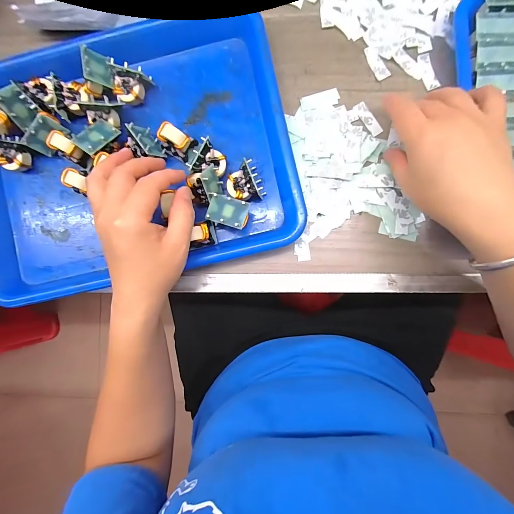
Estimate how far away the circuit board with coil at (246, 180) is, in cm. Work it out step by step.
Endpoints: (245, 158), (245, 201)
Physical size ≈ 4.3 cm
Size in pixels = 201 - 158 = 43 px
Focal length ≈ 260 px
Distance = focal length × physical size / size in pixels = 260 × 4.3 / 43 = 26.0 cm
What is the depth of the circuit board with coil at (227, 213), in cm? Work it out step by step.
Endpoints: (208, 206), (248, 217)
Physical size ≈ 4.2 cm
Size in pixels = √((248 - 208)² + (217 - 206)²) = 41 px
Distance = focal length × physical size / size in pixels = 260 × 4.2 / 41 = 26.6 cm
